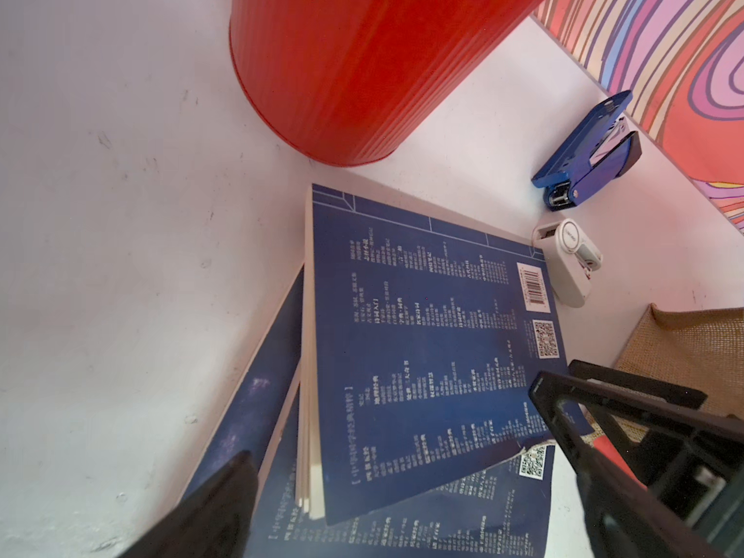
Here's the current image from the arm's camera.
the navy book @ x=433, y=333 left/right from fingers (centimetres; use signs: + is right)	+1.0
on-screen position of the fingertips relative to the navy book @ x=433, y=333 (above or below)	below
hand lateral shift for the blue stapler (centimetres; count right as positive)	+17.3
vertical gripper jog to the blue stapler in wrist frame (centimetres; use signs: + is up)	+5.7
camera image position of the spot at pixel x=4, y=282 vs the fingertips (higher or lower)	higher
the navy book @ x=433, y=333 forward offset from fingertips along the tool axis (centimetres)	7.9
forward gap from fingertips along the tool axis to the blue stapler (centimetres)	25.9
